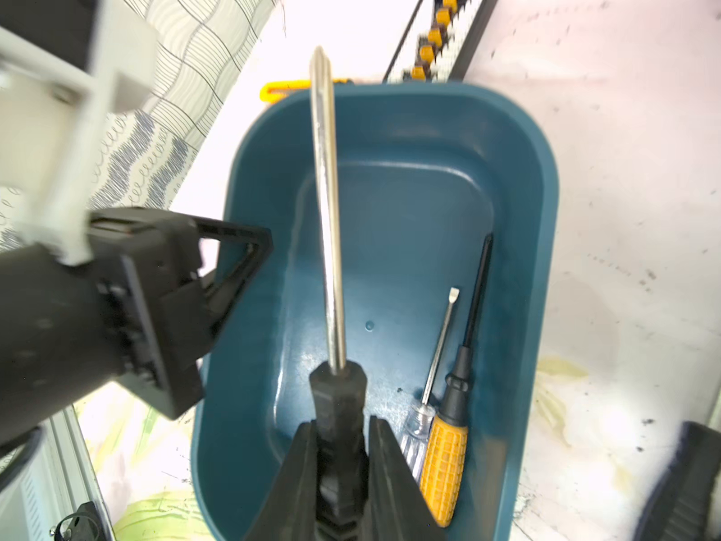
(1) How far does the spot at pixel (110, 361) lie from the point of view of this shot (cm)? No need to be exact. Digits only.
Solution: 10
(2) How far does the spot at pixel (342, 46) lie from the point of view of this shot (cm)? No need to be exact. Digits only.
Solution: 35
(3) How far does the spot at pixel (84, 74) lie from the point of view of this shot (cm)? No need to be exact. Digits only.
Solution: 9
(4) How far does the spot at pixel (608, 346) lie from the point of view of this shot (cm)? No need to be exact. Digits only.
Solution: 18
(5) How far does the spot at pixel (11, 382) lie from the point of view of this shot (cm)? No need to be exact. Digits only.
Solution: 8
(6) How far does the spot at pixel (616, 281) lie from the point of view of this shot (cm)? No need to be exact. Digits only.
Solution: 19
